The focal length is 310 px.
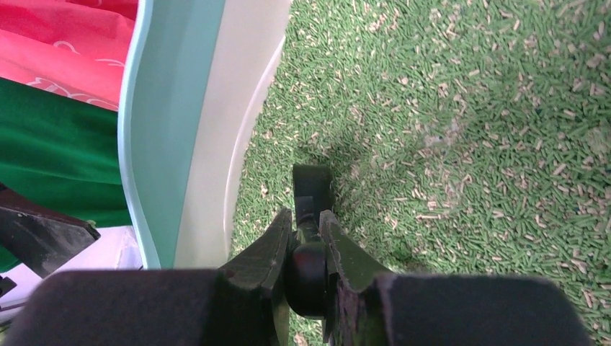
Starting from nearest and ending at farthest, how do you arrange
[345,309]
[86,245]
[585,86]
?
[345,309], [585,86], [86,245]

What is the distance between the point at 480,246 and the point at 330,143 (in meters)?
0.14

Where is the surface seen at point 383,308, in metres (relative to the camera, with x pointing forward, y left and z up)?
(0.038, -0.009, -0.016)

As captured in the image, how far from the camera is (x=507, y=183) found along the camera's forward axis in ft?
0.59

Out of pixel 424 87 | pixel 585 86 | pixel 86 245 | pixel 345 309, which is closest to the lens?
pixel 345 309

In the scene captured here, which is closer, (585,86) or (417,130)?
(585,86)

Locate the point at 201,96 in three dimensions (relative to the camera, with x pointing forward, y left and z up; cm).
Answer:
(26.1, 9.0, 6.7)

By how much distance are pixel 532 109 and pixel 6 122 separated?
45.7cm

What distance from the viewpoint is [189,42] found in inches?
8.99

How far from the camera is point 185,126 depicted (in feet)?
0.85

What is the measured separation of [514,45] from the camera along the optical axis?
179mm

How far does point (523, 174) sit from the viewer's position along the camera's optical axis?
0.574ft

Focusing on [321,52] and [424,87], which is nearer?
[424,87]

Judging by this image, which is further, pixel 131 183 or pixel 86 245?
pixel 131 183

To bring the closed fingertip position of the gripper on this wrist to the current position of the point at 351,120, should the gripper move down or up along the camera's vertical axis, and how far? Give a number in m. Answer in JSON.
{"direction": "up", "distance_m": 0.063}

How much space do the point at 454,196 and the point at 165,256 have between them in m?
0.25

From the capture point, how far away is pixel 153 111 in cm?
22.4

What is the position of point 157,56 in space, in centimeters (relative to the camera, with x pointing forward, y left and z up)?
(20.9, 10.2, 8.1)

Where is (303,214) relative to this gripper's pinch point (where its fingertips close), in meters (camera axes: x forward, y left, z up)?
(0.042, 0.002, -0.005)

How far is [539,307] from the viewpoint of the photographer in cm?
3.3

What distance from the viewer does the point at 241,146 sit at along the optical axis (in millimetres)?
309

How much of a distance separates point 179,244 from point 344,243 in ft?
0.82

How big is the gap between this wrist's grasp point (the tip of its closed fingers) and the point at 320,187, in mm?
56

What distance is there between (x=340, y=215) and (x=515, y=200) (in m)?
0.13

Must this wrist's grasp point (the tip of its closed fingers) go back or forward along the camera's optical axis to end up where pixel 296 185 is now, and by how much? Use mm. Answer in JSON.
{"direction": "forward", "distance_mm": 51}

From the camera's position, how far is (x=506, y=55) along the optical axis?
0.18 metres

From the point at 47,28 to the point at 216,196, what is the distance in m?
0.19
